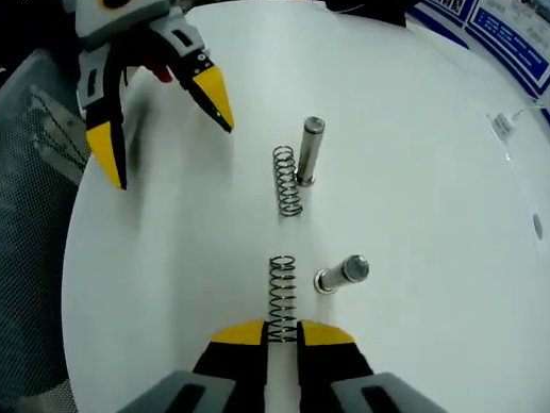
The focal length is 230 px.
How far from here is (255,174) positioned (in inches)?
6.68

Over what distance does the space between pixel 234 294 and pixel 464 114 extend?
14.81 inches

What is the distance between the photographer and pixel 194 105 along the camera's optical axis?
8.09 inches

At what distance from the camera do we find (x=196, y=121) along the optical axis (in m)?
0.20

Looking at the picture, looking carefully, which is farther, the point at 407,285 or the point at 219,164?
the point at 219,164

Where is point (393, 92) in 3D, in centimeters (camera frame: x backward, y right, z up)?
(-22.5, 14.4, 14.4)

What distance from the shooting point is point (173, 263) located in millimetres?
141

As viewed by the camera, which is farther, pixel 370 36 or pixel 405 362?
pixel 370 36

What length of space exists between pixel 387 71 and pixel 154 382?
1.386 ft

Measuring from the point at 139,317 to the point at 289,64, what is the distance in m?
0.30

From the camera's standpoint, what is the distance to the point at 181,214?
0.16 meters

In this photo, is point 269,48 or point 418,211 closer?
point 418,211

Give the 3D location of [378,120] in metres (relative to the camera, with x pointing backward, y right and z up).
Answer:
(-0.199, 0.103, 0.088)

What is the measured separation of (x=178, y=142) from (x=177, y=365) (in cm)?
18.0

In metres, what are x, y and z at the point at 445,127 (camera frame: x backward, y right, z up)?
(-0.206, 0.207, 0.101)

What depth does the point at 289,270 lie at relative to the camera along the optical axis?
0.14m

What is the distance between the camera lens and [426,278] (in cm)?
13.5

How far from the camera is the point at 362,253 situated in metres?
0.14

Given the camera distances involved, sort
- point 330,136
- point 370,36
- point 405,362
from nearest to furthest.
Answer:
point 405,362 → point 330,136 → point 370,36

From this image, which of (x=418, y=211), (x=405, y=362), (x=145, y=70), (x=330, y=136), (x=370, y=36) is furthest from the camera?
(x=370, y=36)

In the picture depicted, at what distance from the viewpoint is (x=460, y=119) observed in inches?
8.58

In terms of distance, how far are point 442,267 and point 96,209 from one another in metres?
0.30

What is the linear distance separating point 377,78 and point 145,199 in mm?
296
